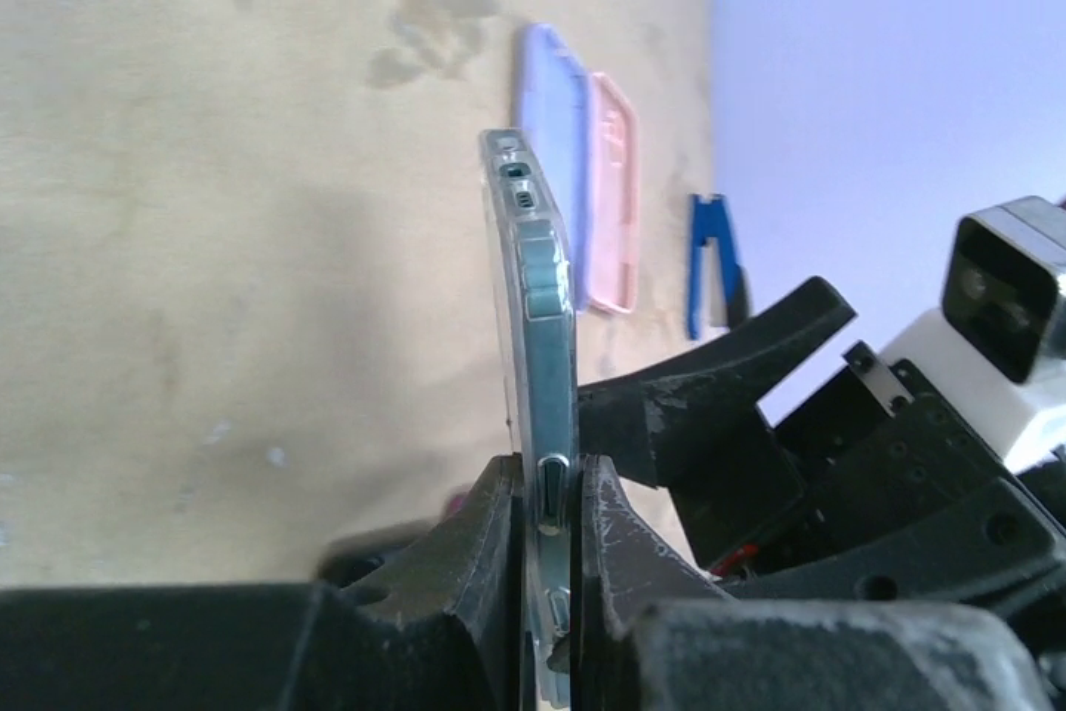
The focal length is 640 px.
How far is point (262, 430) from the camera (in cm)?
19.1
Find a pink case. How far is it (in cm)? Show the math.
Pixel: (613, 148)
Endpoints: (611, 311), (617, 87)
Apparent span = sqrt((617 - 611)^2 + (311 - 87)^2) = 224 px
Physical span ≈ 16.5 cm
Distance from the camera = focal length * physical span / apparent span = 640 * 16.5 / 224 = 47.1 cm
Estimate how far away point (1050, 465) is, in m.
0.215
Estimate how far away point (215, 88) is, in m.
0.179
